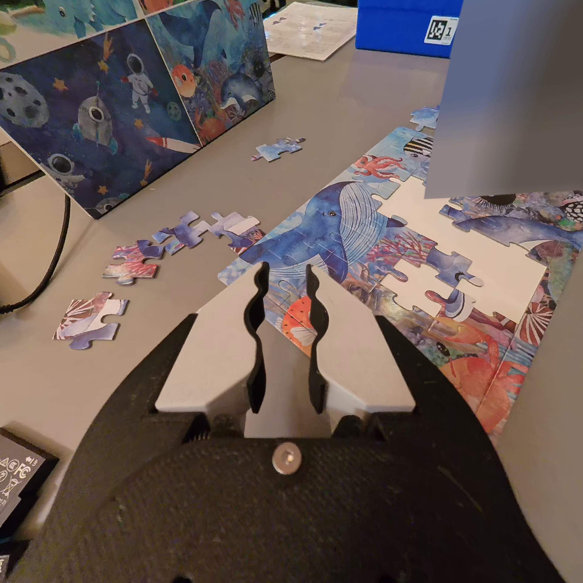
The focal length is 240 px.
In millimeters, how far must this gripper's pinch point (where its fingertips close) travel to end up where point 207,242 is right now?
114

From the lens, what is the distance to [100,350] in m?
0.179

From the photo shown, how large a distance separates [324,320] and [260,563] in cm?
7.1

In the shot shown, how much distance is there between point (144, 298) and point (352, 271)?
173mm

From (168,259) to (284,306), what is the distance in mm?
117

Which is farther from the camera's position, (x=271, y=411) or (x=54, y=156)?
(x=54, y=156)

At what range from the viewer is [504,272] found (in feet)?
0.653

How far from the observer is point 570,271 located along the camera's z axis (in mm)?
197

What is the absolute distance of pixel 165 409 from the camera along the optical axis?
0.206 ft

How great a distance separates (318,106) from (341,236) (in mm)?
243

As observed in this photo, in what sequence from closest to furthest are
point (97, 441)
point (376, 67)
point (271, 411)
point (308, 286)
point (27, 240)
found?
point (97, 441) < point (308, 286) < point (271, 411) < point (27, 240) < point (376, 67)

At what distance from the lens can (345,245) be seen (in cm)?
21.8

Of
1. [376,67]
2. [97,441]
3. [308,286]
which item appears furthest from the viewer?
[376,67]

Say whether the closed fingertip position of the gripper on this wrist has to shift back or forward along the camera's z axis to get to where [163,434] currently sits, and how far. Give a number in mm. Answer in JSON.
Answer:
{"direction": "back", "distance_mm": 95}

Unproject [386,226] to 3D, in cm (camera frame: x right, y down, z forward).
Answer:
(8.9, -6.0, 22.7)

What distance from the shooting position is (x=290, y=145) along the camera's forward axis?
299 millimetres

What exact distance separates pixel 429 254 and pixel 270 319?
14.6 cm

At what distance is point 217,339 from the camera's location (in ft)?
0.274

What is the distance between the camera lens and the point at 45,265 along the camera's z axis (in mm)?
220

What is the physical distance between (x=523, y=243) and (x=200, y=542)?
288 mm

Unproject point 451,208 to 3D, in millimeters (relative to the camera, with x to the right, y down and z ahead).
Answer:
(153, -79, 234)

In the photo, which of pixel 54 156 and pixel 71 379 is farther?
pixel 54 156

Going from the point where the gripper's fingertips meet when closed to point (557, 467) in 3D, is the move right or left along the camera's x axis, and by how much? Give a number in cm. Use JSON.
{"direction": "right", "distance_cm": 14.7}

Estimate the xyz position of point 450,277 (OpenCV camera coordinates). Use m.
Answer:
(0.128, -0.011, 0.198)

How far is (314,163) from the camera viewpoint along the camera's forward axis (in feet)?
0.921

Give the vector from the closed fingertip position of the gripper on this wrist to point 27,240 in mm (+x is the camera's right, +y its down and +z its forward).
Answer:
(-255, -35, 84)

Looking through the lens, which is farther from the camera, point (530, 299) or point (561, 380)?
point (530, 299)
